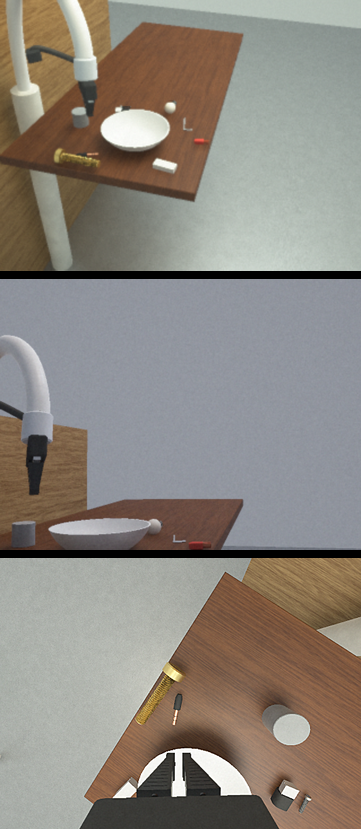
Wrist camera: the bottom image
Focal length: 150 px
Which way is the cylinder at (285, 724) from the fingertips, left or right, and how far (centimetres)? 14.5 cm right
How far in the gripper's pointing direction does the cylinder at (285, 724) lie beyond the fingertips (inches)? about 1.6 in
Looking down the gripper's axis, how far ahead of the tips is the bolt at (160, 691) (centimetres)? about 9.4 cm
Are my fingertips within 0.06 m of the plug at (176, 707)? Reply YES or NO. NO
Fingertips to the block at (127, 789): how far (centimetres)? about 21.7 cm
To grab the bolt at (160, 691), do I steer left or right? left
